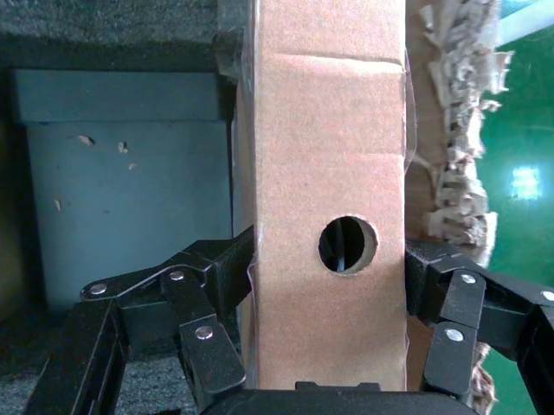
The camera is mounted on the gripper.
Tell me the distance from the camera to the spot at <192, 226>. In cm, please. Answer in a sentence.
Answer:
The estimated depth of the spot at <192, 226> from the camera is 35.8 centimeters.
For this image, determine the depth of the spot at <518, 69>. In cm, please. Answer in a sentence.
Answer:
The spot at <518, 69> lies at roughly 106.1 centimeters from the camera.
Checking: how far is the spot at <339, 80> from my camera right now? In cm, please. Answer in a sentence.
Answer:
Relative to the camera, the spot at <339, 80> sits at a depth of 12.6 centimeters.
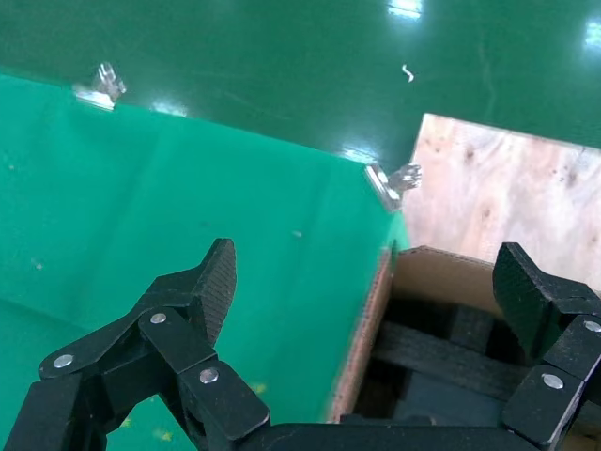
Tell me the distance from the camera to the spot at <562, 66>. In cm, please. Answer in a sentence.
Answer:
The estimated depth of the spot at <562, 66> from the camera is 54.6 centimeters.
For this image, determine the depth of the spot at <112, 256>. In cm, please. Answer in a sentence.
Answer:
The spot at <112, 256> lies at roughly 59.5 centimeters from the camera.
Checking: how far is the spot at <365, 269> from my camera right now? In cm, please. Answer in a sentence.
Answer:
Relative to the camera, the spot at <365, 269> sits at a depth of 51.2 centimeters.
